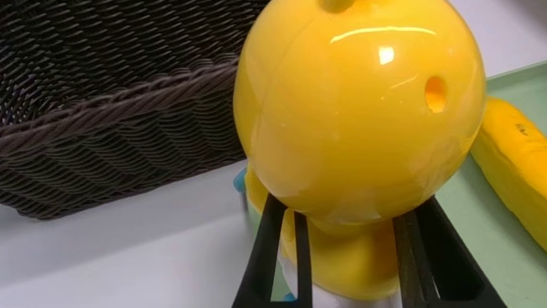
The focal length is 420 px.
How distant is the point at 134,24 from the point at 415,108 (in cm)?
34.1

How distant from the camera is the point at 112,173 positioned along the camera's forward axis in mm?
289

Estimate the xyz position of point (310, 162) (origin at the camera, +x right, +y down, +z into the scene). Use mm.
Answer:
(9, 2, 96)

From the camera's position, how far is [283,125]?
9.6 cm

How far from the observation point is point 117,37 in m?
0.383

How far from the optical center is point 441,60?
0.291 feet

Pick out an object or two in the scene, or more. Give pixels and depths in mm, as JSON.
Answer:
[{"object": "yellow duck toy", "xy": [354, 120], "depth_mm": 89}]

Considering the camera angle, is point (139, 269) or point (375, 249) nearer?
point (375, 249)

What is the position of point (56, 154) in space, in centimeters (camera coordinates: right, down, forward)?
(-12.4, 0.1, 25.2)

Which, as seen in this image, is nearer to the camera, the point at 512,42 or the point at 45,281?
the point at 45,281

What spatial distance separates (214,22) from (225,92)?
0.576ft

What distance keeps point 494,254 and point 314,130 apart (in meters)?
0.176

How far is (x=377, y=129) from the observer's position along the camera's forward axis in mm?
89

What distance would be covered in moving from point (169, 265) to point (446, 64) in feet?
0.752

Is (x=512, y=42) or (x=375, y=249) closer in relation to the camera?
(x=375, y=249)

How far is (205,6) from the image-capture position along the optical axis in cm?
37.6

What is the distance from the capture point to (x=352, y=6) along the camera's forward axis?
0.092 m

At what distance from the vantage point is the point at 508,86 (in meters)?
0.293
